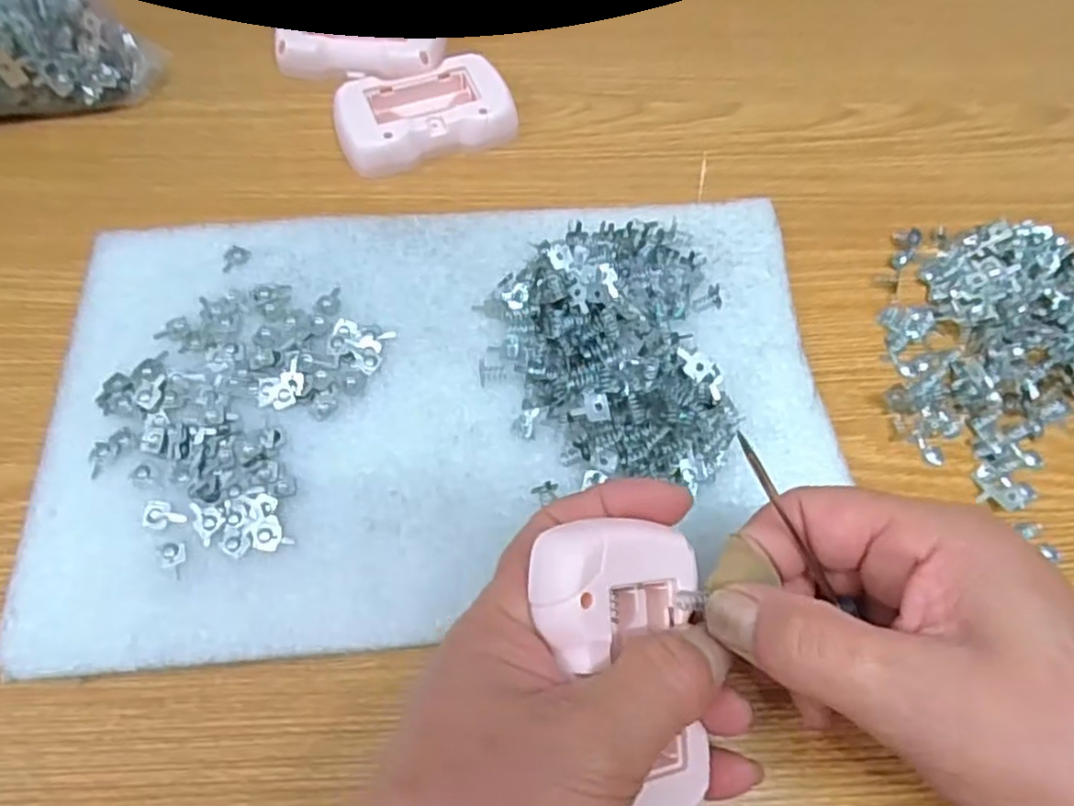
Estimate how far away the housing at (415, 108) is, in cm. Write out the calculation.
Edge pixels: (336, 136), (511, 95)
Physical span ≈ 9.0 cm
Span in the image = √((511 − 336)² + (136 − 95)²) = 180 px
Focal length ≈ 720 px
Depth = focal length × physical span / span in the image = 720 × 9.0 / 180 = 36.0 cm
